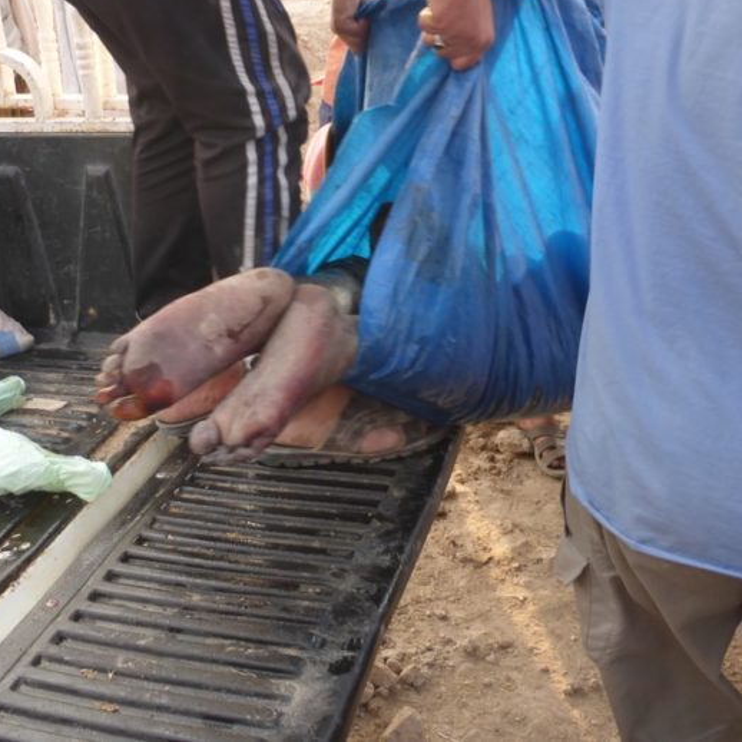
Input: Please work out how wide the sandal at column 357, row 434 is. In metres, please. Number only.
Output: 0.09
